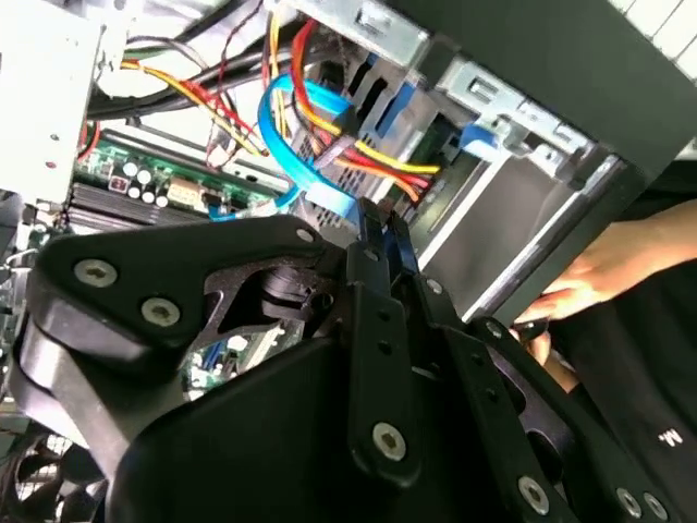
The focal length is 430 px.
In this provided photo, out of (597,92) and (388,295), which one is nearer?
(388,295)

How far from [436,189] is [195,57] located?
0.17 m

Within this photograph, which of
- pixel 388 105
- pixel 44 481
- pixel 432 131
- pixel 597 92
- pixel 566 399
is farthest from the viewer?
pixel 44 481

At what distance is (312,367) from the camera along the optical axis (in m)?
0.08

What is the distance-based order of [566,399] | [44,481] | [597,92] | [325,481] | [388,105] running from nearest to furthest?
[325,481], [566,399], [597,92], [388,105], [44,481]

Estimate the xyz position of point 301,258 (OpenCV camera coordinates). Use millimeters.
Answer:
(-11, 0, 106)

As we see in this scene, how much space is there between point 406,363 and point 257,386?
0.03m

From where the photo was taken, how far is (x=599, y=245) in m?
0.44

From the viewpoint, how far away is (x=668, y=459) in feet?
1.77

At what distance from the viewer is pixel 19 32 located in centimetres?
11.3

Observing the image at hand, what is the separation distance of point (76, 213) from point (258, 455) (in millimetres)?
295

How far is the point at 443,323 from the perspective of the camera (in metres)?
0.11

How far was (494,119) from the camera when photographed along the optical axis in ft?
0.56

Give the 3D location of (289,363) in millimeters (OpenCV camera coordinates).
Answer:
(-11, 19, 80)

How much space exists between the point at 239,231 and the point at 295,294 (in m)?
0.02

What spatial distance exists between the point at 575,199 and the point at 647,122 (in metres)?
0.04

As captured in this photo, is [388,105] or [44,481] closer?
[388,105]

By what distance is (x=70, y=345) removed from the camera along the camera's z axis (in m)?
0.07

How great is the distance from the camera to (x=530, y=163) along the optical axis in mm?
243

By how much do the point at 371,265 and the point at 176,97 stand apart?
0.591ft

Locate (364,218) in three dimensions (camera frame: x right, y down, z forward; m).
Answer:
(0.006, -0.014, 0.144)

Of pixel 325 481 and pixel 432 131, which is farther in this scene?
pixel 432 131

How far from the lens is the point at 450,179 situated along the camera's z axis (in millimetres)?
190
